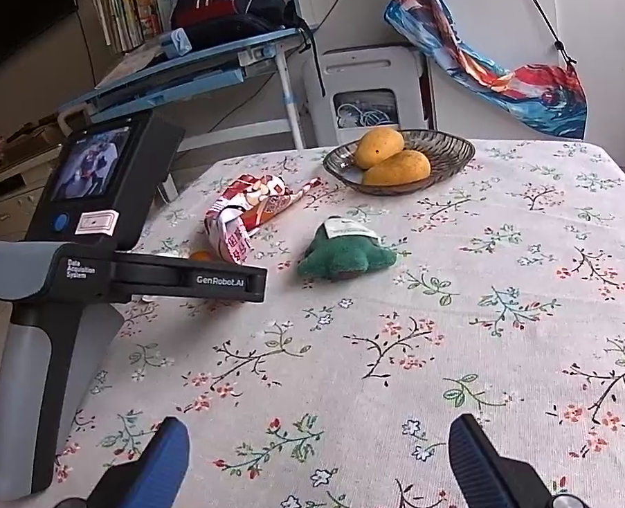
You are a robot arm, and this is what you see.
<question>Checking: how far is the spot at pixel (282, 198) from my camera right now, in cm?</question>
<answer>36.0 cm.</answer>
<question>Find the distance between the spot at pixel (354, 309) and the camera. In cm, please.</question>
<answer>25.8 cm.</answer>
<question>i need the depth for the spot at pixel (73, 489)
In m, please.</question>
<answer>0.172 m.</answer>
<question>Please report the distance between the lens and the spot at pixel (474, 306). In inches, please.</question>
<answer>9.3 in.</answer>
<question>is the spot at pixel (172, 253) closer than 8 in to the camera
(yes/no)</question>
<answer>No.</answer>
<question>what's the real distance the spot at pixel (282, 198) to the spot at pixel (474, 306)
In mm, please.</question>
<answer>189 mm.</answer>
